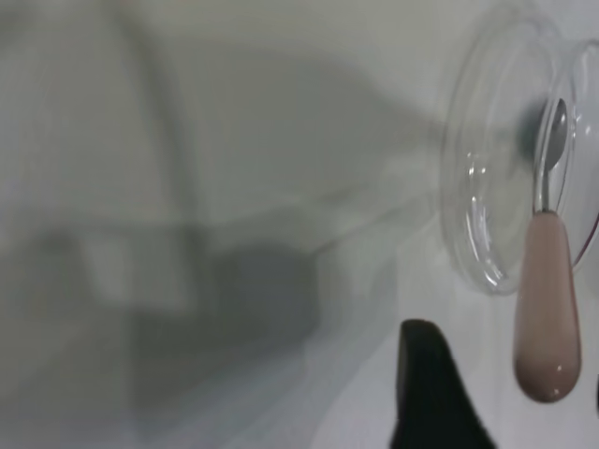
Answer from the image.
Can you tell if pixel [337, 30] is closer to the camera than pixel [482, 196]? yes
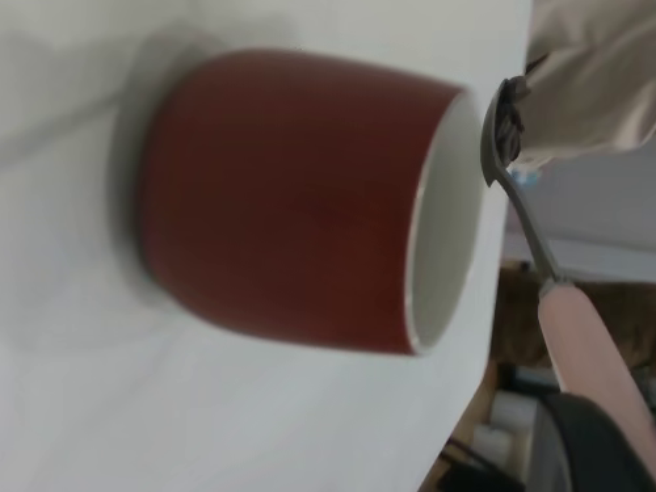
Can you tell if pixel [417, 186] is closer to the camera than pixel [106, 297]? yes
